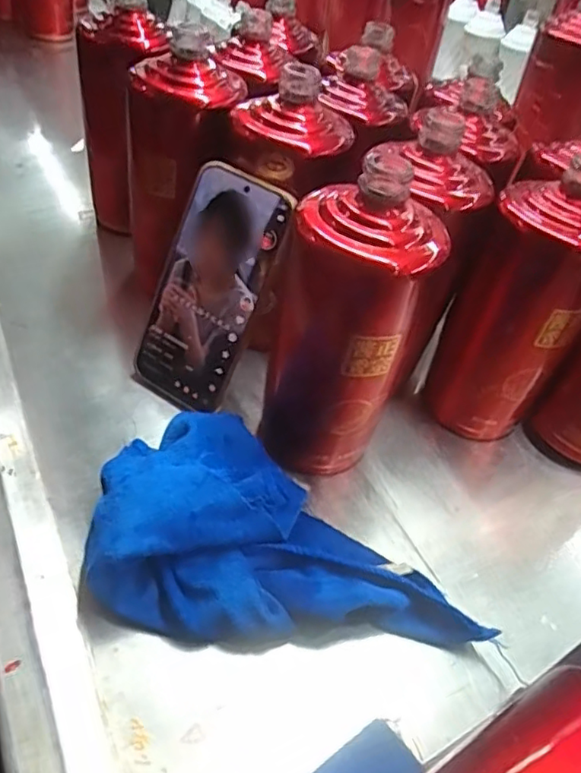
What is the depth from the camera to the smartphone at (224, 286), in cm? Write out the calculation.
Edges: (256, 178), (173, 405)
Actual size parallel to the image plane ≈ 16.4 cm
Apparent size = √((256 − 173)² + (405 − 178)²) = 242 px
Focal length ≈ 600 px
Distance = focal length × actual size ÷ apparent size = 600 × 16.4 ÷ 242 = 40.7 cm
